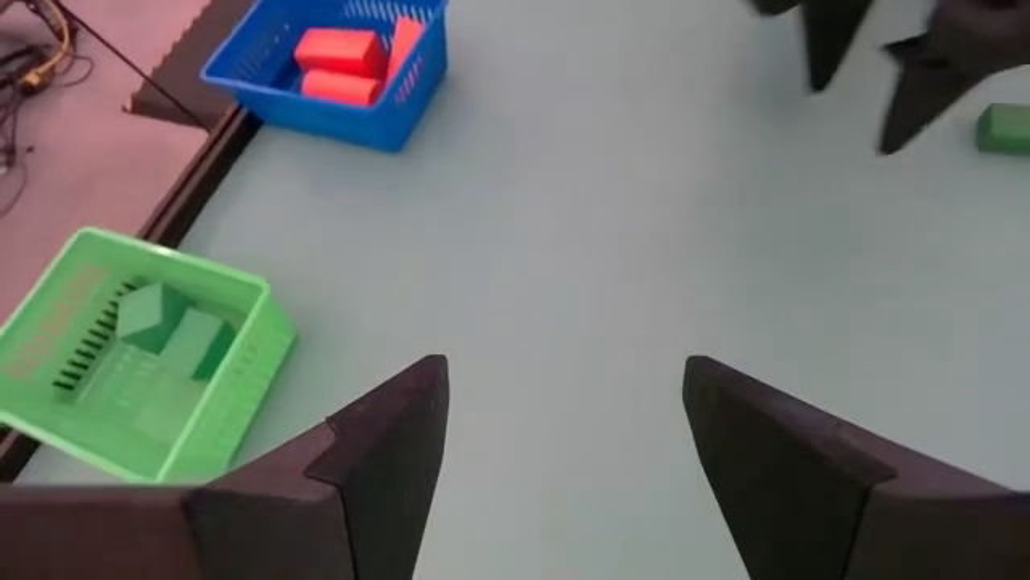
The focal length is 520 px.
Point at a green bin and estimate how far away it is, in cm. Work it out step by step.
Position in the image: (139, 355)
Endpoints: (23, 300), (256, 408)
Apparent size = √((256 − 23)² + (408 − 300)²) = 257 px
Actual size ≈ 15.5 cm
Depth = focal length × actual size ÷ apparent size = 520 × 15.5 ÷ 257 = 31.4 cm
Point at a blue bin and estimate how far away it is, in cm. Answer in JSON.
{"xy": [330, 73], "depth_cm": 39.4}
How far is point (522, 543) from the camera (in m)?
0.26
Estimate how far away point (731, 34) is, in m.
0.37
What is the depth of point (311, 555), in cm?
5.2
